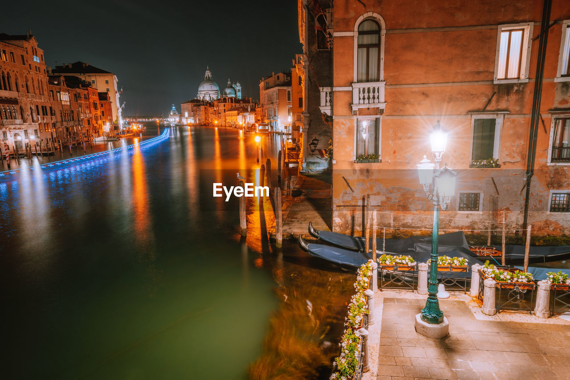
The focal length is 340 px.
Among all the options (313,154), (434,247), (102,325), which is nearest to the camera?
(434,247)

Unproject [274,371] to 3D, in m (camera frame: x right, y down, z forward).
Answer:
(-0.24, 4.15, 7.71)

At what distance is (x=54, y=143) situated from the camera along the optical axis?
49.2 metres

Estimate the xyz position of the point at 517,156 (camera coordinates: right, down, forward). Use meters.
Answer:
(8.04, -1.16, 11.69)

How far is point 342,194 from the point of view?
42.2ft

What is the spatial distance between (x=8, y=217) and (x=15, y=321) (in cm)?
1190

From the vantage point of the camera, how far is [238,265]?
13.2 metres

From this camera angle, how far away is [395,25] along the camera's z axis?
11.3 m

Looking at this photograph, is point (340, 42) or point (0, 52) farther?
point (0, 52)

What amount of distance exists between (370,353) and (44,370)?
763 centimetres

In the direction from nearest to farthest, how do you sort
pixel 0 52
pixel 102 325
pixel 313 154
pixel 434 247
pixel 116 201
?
1. pixel 434 247
2. pixel 102 325
3. pixel 116 201
4. pixel 313 154
5. pixel 0 52

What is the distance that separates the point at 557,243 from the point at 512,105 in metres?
5.27

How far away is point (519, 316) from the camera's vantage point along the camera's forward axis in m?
7.41

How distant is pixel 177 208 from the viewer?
20.8m

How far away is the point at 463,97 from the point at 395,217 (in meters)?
4.82

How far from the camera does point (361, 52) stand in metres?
11.7

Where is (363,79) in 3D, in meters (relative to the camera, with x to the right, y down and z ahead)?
(2.76, -3.90, 11.92)

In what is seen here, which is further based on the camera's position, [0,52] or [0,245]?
[0,52]

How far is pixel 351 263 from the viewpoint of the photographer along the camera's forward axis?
1099 cm

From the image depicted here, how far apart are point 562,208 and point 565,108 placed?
11.5 ft

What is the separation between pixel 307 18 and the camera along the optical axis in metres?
25.5

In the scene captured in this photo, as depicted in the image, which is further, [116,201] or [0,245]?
[116,201]

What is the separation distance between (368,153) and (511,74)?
5.24 m
